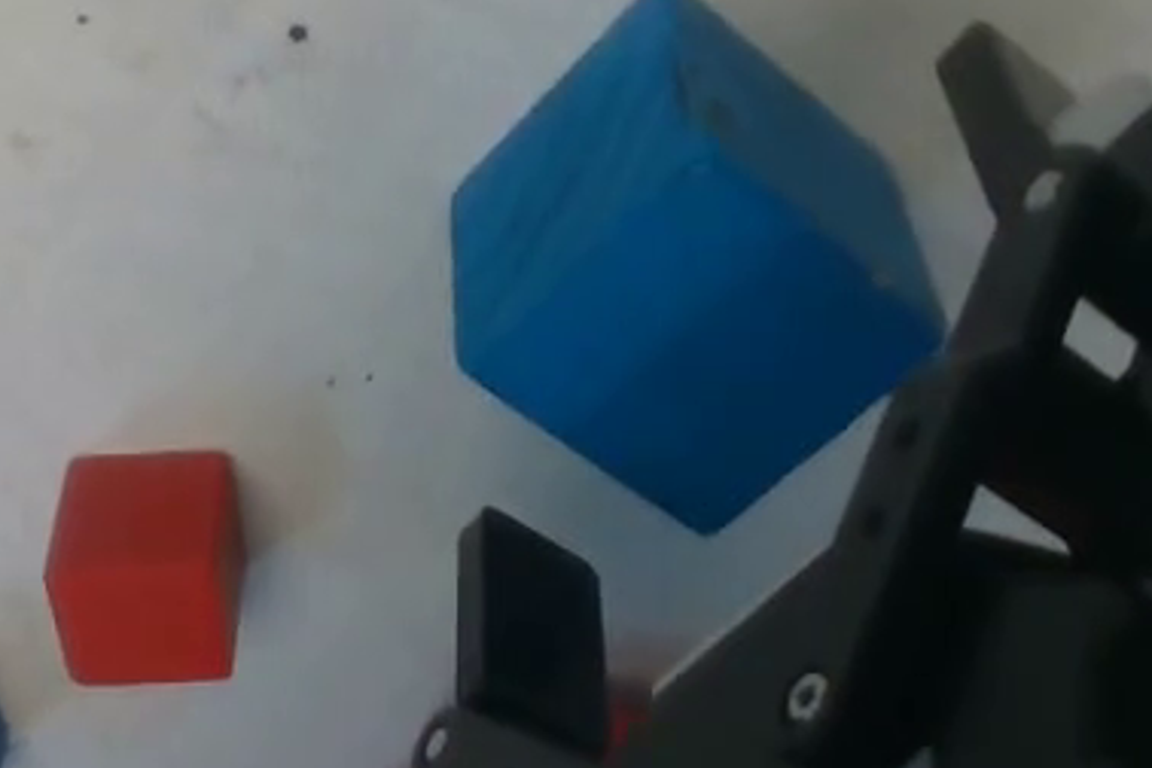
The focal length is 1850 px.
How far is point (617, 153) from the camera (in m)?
0.250
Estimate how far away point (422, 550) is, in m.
0.344
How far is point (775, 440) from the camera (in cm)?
26.6
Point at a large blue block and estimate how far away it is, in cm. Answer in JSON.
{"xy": [696, 281], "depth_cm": 24.7}
